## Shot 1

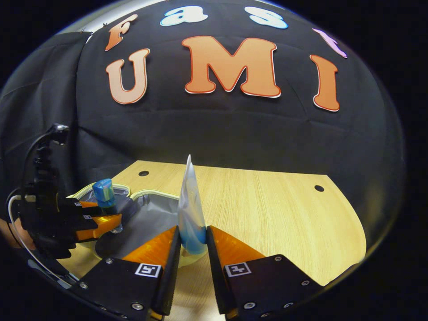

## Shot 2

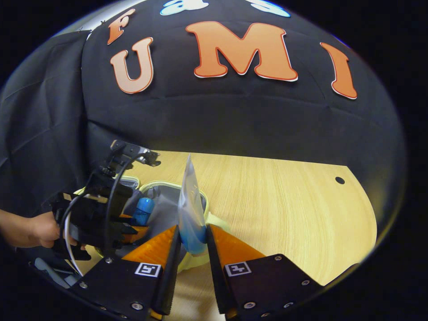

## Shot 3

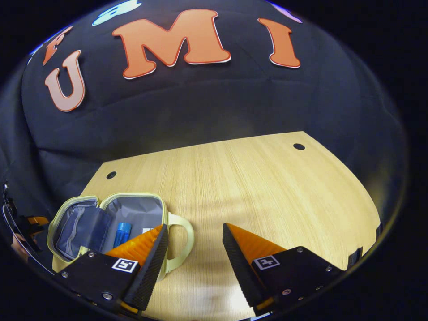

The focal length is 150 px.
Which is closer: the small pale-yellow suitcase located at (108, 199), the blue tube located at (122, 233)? The blue tube is nearer.
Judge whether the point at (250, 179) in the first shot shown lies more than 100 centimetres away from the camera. no
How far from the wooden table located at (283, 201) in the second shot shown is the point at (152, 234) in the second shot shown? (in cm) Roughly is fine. I'd say 38 centimetres.
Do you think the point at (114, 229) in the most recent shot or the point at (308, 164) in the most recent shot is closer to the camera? Going with the point at (114, 229) in the most recent shot.
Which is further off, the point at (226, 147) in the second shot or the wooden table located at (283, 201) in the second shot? Looks like the point at (226, 147) in the second shot.
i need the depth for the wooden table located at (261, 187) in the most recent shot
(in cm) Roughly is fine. Depth: 40 centimetres.
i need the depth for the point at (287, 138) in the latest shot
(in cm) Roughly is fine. 61 centimetres.
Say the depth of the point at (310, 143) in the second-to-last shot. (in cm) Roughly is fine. Roughly 49 centimetres from the viewpoint.
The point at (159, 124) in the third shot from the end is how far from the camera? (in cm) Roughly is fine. Its depth is about 57 centimetres.
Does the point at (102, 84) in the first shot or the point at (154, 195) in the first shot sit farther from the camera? Farther: the point at (102, 84) in the first shot
